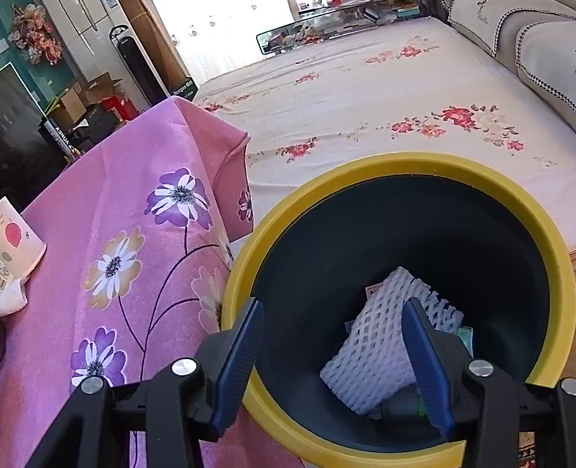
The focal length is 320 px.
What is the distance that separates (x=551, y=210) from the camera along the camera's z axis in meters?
0.616

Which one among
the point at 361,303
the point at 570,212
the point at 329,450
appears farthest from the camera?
the point at 570,212

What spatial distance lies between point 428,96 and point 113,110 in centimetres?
202.3

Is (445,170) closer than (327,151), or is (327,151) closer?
(445,170)

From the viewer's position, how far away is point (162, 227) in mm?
234

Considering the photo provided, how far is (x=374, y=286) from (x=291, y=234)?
0.402 ft

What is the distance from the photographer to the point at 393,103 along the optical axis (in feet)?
3.819

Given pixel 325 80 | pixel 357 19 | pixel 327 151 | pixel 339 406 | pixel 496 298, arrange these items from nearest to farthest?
1. pixel 496 298
2. pixel 339 406
3. pixel 327 151
4. pixel 325 80
5. pixel 357 19

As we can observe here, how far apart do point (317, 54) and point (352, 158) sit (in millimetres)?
1203

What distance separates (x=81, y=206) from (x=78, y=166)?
9.4cm

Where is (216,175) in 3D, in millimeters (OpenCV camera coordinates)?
(-101, -80, 441)

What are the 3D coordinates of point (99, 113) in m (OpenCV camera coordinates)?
(-1.320, -0.797, 1.828)

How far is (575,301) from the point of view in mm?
125

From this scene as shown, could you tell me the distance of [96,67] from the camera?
6.346 feet

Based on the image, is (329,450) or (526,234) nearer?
(329,450)

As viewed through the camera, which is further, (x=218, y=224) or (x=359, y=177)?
(x=218, y=224)

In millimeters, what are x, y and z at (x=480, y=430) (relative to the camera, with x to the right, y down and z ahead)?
(38, 42, 50)

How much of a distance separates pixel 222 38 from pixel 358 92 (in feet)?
5.538

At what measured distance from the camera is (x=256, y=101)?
5.401ft

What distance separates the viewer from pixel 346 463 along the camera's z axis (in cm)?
13.2

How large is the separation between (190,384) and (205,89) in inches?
97.62

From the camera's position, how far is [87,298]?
0.222 metres

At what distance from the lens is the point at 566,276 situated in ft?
0.443
